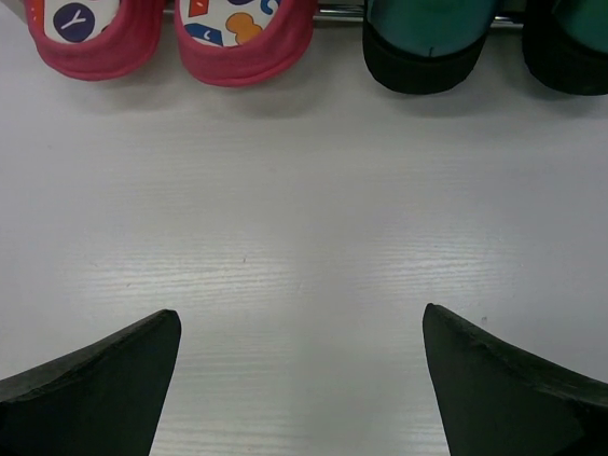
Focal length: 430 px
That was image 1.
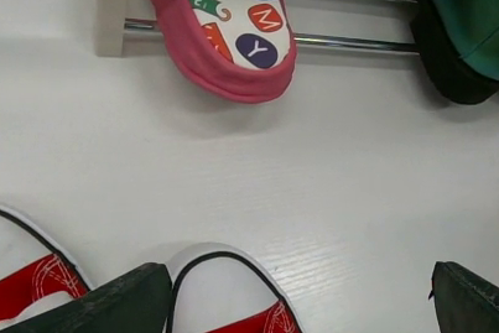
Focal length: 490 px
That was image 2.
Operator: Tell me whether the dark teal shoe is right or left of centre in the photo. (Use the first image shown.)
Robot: Right
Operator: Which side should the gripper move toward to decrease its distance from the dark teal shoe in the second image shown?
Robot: Right
